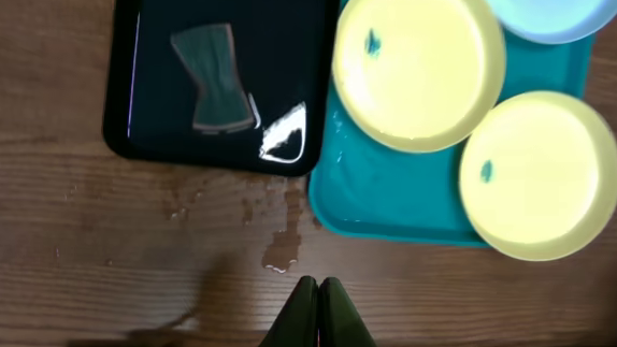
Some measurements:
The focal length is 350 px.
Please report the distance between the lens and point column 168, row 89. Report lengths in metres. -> roughly 0.331 metres
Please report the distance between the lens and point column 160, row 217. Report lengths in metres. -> roughly 0.346 metres
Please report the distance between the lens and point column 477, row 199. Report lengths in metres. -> roughly 0.387 metres
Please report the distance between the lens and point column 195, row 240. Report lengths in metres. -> roughly 0.353 metres
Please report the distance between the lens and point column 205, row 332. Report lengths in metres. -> roughly 0.364 metres
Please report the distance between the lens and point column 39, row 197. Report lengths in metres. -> roughly 0.327 metres
